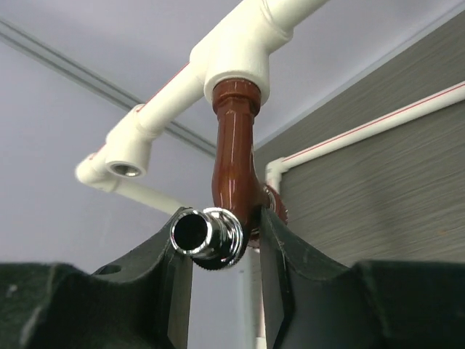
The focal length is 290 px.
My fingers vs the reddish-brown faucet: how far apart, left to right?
That's 0.2 in to the right.
